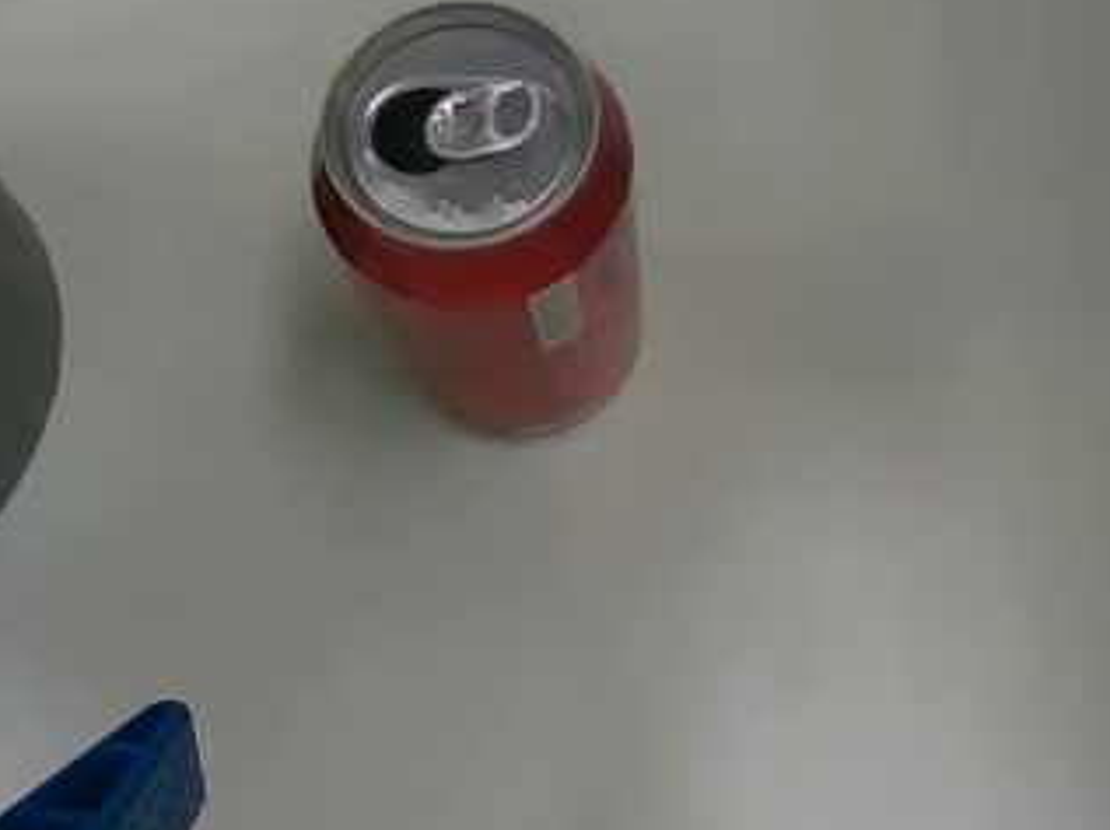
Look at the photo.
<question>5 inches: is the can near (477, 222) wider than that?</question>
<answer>No</answer>
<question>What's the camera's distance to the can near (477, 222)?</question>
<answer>Roughly 26.7 centimeters</answer>
